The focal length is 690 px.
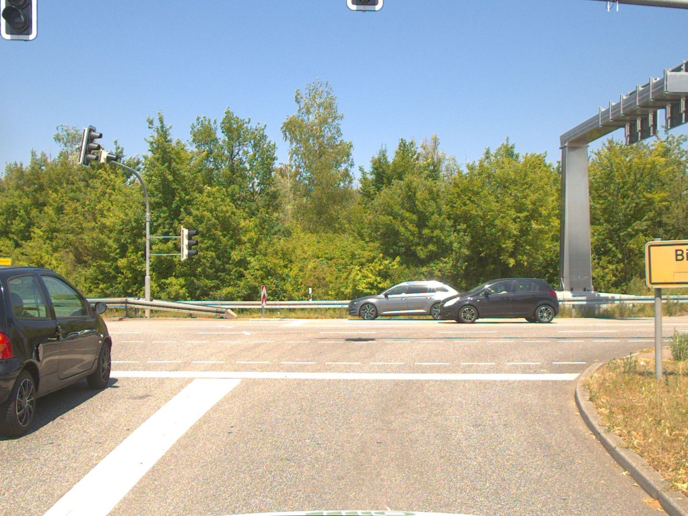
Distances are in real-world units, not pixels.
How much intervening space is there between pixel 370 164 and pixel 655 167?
49.5 ft

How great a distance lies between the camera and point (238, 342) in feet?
46.2

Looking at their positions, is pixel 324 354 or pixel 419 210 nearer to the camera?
pixel 324 354

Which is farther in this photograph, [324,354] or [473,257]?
[473,257]

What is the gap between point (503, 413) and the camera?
6.93 metres

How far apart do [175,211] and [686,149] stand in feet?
95.7

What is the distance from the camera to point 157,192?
37.4 m

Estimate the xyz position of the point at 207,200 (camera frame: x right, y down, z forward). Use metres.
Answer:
(-7.21, -2.90, 36.51)

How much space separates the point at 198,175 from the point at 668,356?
1331 inches

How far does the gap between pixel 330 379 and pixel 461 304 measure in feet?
51.3

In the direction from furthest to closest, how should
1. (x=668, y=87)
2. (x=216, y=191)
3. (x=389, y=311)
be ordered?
(x=216, y=191) > (x=389, y=311) > (x=668, y=87)

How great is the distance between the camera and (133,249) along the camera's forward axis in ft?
118

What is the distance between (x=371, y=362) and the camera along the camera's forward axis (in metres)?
10.5

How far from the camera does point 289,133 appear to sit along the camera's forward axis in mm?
44239

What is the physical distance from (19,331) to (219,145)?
38.3m

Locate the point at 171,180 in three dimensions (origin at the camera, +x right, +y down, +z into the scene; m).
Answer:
(-8.90, -3.78, 35.51)

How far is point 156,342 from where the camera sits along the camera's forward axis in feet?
46.2

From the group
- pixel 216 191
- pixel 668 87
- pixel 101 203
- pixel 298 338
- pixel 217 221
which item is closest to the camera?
pixel 298 338

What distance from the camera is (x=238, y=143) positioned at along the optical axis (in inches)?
1653

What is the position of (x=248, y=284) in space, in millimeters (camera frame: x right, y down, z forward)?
(-4810, 1271, 34920)

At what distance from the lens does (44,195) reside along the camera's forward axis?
156ft

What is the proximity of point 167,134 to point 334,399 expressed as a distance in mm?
32266

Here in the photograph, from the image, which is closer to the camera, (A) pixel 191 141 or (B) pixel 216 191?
(B) pixel 216 191
